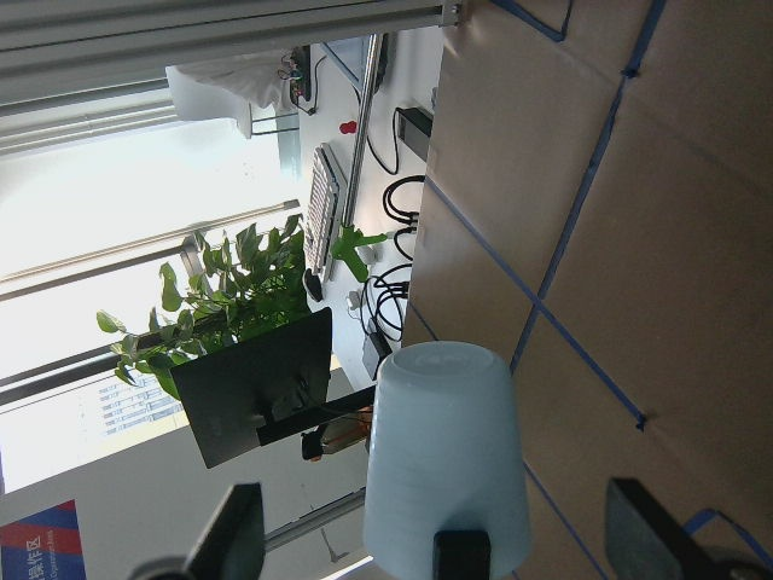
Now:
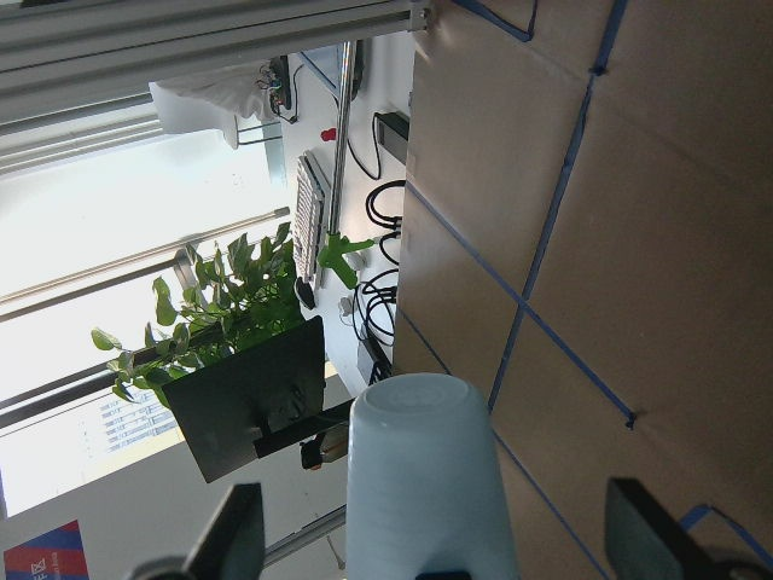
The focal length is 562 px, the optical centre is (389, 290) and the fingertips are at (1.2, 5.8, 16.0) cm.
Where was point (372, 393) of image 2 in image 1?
[400, 356]
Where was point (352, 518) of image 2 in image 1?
[374, 477]
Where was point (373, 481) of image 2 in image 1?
[398, 440]
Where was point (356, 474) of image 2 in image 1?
[382, 433]
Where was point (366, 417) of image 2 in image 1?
[394, 378]
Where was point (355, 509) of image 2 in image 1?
[378, 467]
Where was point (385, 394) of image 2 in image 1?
[412, 358]
